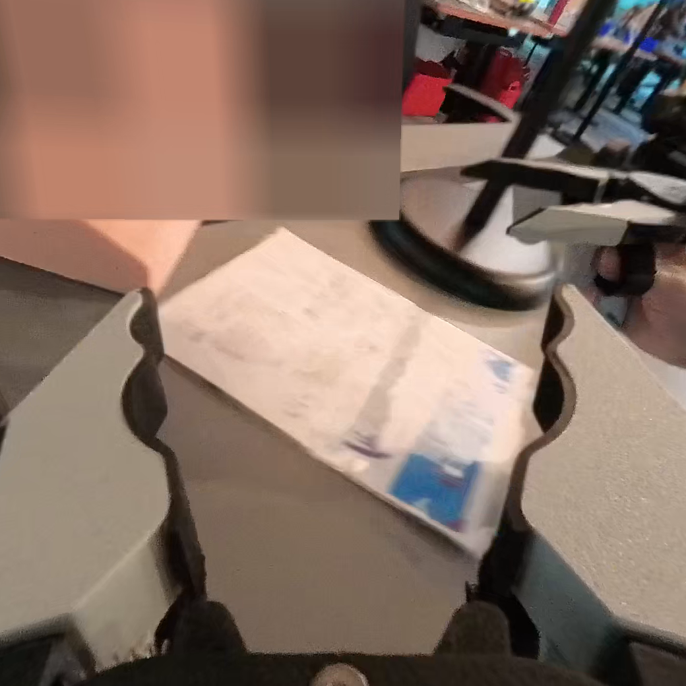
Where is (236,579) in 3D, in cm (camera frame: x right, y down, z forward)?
(-5.7, 12.6, 29.2)

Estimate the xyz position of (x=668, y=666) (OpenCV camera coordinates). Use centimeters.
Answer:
(3.4, 3.4, 5.6)

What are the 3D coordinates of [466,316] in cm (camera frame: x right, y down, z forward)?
(12.8, -3.0, 54.2)

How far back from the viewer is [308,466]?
0.35m

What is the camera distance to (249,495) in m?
0.33

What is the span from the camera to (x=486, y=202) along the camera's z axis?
61.4 centimetres

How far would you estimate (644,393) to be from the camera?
0.09m

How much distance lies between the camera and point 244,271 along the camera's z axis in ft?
1.55

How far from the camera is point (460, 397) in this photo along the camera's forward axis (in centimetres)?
44.9

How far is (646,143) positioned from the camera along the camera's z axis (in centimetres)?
84.2

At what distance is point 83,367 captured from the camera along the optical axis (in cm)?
10.1

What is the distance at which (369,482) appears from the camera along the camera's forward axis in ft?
1.18
